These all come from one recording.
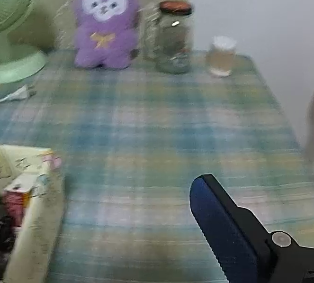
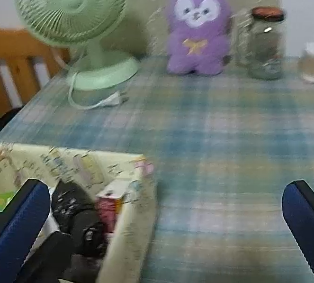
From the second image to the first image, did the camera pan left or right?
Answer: right
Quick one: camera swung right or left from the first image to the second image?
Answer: left
